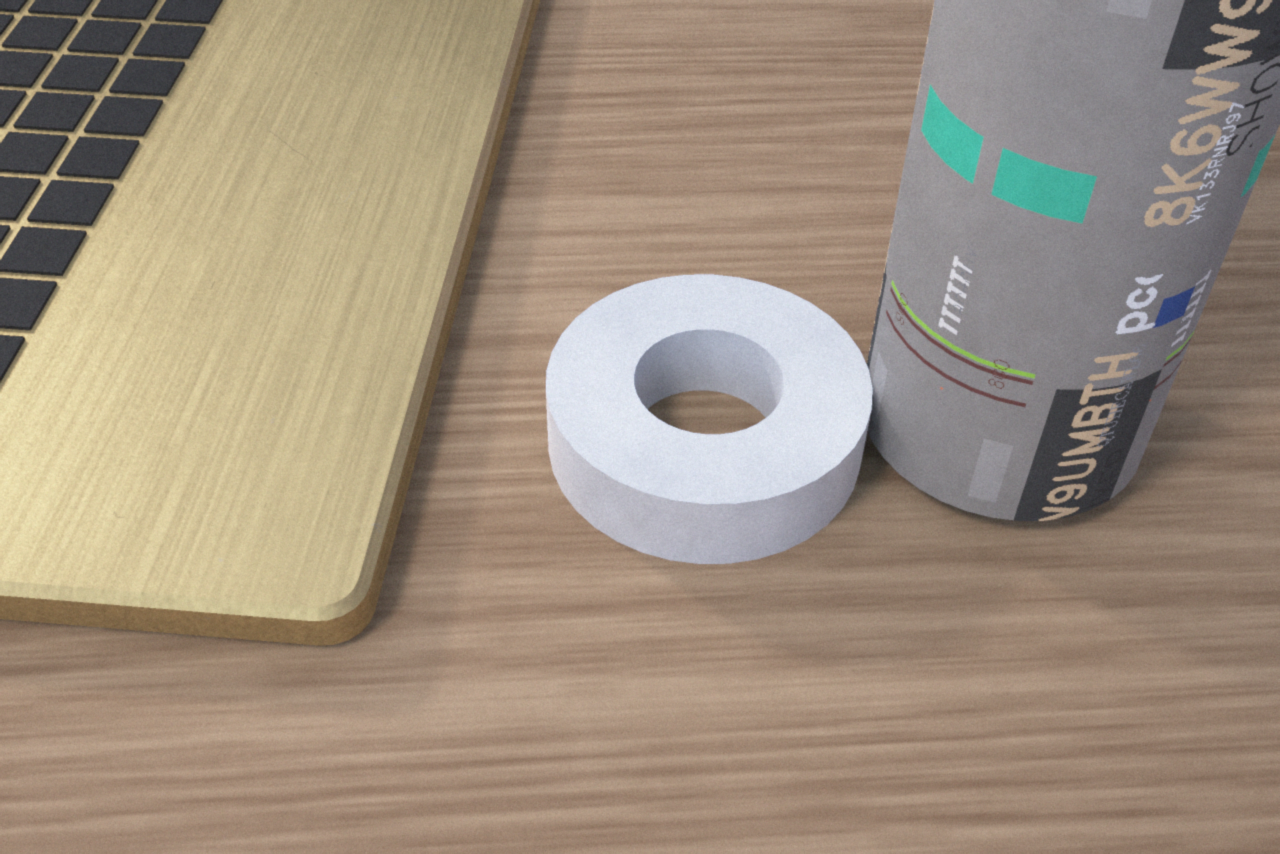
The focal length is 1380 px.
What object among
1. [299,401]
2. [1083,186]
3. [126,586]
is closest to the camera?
[1083,186]

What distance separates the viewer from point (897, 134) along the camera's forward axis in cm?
39.1

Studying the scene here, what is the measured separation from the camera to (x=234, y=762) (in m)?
0.251

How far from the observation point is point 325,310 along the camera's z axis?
318mm

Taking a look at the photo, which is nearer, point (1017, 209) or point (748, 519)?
point (1017, 209)

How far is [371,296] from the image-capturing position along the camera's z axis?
1.055ft

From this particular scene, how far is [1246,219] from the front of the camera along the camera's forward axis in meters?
0.367

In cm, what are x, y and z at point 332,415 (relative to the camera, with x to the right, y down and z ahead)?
(-6.6, -0.2, 29.5)

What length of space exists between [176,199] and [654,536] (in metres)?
0.157

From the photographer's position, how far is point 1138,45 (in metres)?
0.207

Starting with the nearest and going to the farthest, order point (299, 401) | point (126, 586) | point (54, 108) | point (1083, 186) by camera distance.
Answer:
point (1083, 186) → point (126, 586) → point (299, 401) → point (54, 108)

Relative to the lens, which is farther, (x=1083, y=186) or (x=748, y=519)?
(x=748, y=519)

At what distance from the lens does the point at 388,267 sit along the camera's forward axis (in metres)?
0.329

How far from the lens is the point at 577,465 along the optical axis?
0.926ft

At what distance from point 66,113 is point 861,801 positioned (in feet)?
0.896

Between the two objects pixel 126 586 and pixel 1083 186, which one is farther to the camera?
pixel 126 586

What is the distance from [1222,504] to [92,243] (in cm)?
26.7

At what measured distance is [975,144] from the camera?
233 mm

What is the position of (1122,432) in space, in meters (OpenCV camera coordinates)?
(0.095, 0.001, 0.271)

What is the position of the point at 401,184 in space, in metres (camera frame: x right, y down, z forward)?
(-0.061, -0.062, 0.352)

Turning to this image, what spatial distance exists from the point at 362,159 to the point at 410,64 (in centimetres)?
4.6

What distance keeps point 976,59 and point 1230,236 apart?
6.0 cm

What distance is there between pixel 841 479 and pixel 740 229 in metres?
0.099
